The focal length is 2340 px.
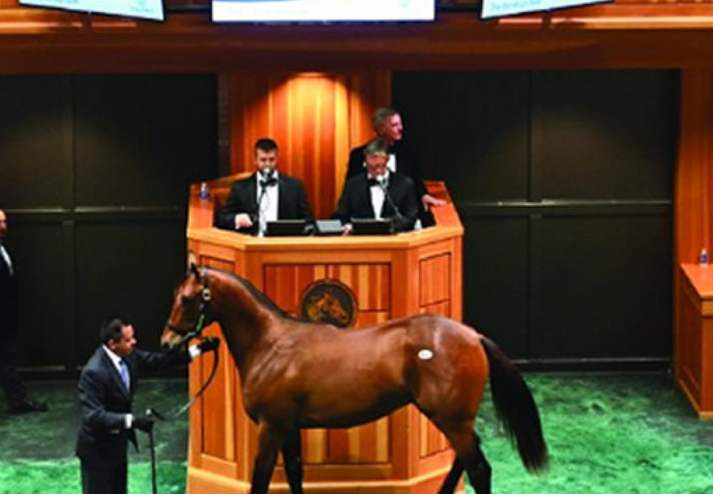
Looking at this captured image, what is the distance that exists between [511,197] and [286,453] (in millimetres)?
4235

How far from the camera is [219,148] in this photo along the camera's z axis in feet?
57.0

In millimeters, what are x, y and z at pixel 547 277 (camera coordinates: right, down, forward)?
(1447, 230, 17755)

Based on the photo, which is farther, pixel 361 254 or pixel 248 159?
pixel 248 159

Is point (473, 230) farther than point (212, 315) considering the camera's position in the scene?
Yes

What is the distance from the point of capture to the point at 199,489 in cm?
1490

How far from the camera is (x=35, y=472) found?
1536 cm

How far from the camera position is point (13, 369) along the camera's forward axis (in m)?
16.7

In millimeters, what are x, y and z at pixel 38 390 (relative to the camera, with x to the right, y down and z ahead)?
(-2369, 1068, 17424)

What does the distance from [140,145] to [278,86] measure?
1240 mm

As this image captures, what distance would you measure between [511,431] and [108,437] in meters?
2.40

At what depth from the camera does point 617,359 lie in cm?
1784

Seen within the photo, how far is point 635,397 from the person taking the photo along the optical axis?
1721cm

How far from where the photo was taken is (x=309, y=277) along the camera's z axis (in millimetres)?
14360

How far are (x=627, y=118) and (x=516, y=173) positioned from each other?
0.92m

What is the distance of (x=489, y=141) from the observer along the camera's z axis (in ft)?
57.6

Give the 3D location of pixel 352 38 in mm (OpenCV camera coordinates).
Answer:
(-27, -1453, 16288)

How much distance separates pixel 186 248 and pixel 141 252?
0.33 m

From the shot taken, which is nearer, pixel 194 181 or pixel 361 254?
pixel 361 254

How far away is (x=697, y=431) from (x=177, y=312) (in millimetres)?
4381

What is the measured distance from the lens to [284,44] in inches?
642
